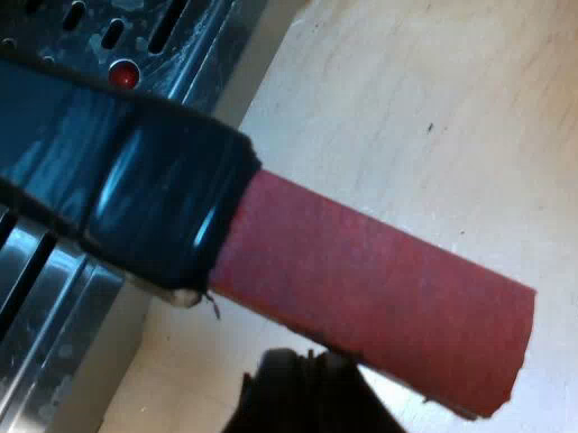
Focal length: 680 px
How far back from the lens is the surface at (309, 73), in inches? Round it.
Close to 12 inches.
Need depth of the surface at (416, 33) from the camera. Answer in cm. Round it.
I'd say 32 centimeters.
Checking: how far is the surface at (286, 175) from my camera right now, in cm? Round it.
I'd estimate 30 centimeters.
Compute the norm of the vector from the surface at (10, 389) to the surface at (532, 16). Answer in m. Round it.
Approximately 0.28 meters.
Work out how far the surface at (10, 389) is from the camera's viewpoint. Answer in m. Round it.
I'd say 0.23 meters.
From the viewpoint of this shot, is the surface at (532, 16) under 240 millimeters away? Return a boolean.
false
